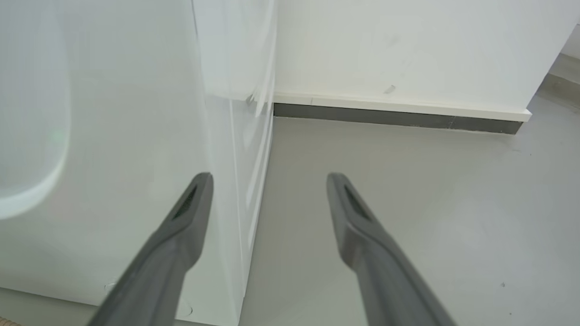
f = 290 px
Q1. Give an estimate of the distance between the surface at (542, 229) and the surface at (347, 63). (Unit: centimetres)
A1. approximately 54.2cm

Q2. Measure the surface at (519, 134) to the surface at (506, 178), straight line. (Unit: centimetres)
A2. approximately 22.2cm

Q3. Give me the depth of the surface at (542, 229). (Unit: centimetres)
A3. approximately 59.7cm

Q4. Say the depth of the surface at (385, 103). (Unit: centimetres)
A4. approximately 78.9cm

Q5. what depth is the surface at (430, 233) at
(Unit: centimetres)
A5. approximately 57.5cm

